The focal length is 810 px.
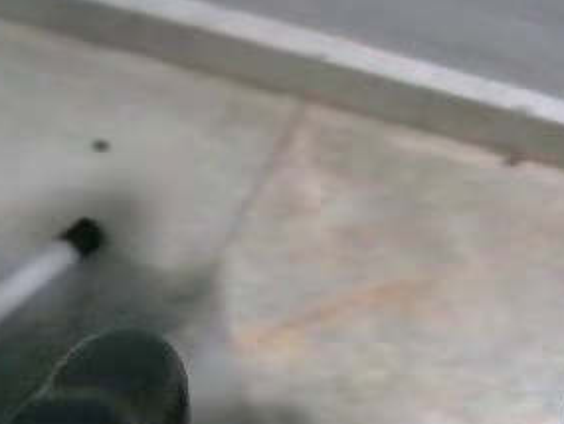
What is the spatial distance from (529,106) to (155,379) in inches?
20.93

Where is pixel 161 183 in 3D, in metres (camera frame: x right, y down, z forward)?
(-0.099, -0.023, 0.677)

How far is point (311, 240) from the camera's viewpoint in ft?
2.144

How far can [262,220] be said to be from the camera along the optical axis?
0.661 meters

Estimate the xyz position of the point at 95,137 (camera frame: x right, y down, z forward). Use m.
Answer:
(-0.156, -0.061, 0.696)

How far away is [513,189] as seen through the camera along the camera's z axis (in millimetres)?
646

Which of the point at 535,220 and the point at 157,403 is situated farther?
the point at 535,220

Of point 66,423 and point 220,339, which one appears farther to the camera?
point 220,339

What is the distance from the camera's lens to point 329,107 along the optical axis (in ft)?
2.222

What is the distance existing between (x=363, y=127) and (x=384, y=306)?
5.86 inches

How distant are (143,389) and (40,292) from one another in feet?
2.015

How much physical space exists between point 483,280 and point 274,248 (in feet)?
0.562

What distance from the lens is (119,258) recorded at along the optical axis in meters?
0.666

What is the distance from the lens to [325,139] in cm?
67.1

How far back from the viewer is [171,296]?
65.4cm

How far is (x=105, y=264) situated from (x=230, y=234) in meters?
0.106

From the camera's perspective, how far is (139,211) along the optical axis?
67.4cm

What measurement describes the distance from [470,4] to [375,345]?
0.270m

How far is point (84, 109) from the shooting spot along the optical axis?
706 millimetres

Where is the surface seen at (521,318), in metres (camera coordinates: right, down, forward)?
(0.190, 0.084, 0.622)

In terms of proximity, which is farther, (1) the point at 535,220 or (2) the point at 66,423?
(1) the point at 535,220
